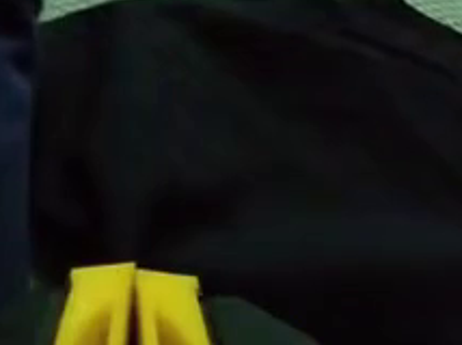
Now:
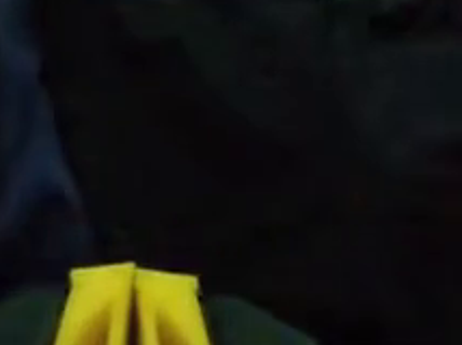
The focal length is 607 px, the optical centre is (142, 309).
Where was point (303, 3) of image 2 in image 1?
[8, 55]
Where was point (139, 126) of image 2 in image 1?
out of view
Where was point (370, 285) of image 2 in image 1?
out of view
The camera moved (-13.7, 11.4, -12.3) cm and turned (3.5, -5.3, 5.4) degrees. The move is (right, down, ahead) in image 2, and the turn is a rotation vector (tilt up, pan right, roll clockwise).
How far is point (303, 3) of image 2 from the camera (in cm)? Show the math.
Match in image 1: (8, 55)
Lens distortion: too large to triangulate
Depth by eye: about 34.2 cm
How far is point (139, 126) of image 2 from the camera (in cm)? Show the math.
Match in image 1: out of view, so can't triangulate
Depth by eye: about 29.0 cm
